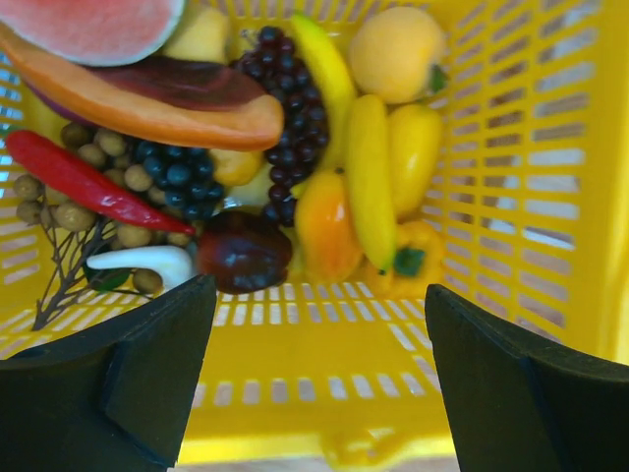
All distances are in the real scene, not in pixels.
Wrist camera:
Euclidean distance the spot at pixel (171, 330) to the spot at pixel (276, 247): 24 centimeters
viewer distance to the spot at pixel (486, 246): 29 centimeters
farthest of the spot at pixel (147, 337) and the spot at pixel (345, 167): the spot at pixel (345, 167)
